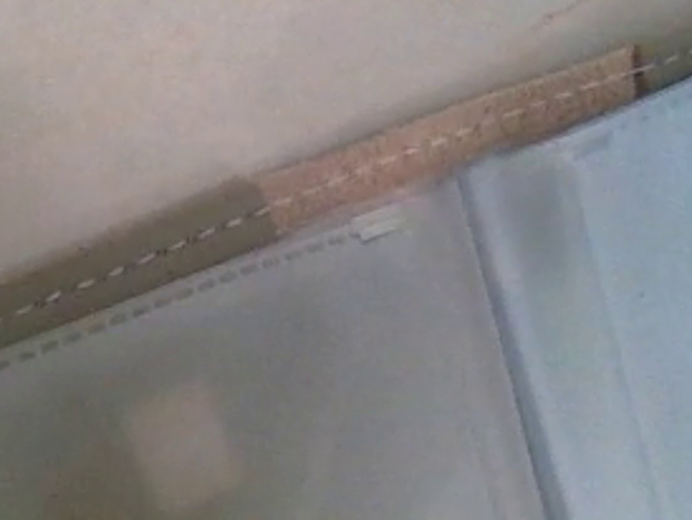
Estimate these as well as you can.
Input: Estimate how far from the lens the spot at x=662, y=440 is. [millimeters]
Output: 115 millimeters.
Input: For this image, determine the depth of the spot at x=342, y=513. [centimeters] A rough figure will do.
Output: 10 centimeters.
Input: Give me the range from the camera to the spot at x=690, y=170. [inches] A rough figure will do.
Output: 4 inches.
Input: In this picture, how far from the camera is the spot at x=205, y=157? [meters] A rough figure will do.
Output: 0.09 meters.
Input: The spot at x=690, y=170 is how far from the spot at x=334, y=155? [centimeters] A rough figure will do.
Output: 4 centimeters.
